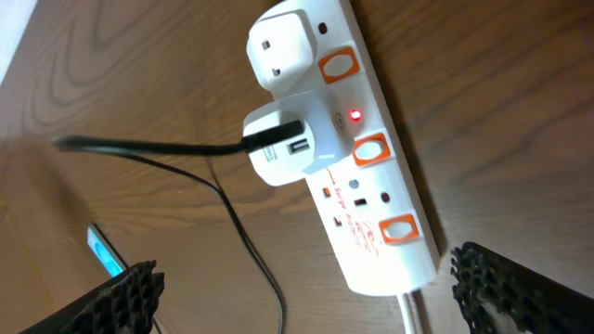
From the wrist camera view, is the red light on the gripper's left side?
(a) No (b) Yes
a
I need to line up with the white adapter at pixel (291, 159). How far sideways?
left by 2 millimeters
What's the along-axis gap between the gripper tips and the white adapter at pixel (291, 159)?
(a) 22 millimeters (b) 44 millimeters (c) 91 millimeters (d) 184 millimeters
c
find the forward offset of the red light from the fingertips along the tool axis
(a) 49 millimeters (b) 239 millimeters (c) 109 millimeters
c
